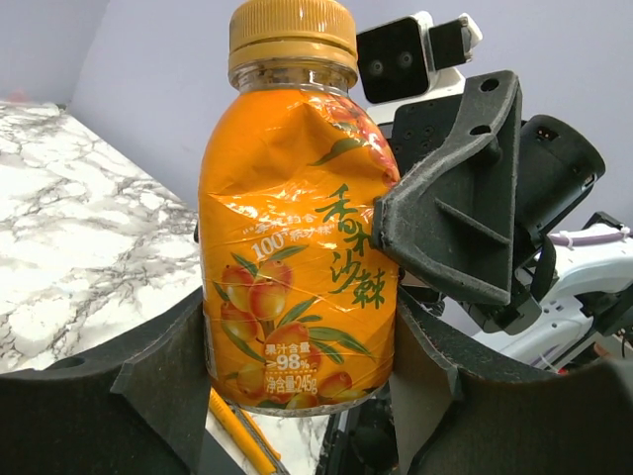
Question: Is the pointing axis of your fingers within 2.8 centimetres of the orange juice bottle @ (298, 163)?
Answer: No

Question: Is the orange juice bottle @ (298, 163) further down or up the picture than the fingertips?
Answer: Up

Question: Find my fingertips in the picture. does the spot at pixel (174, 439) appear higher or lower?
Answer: Lower

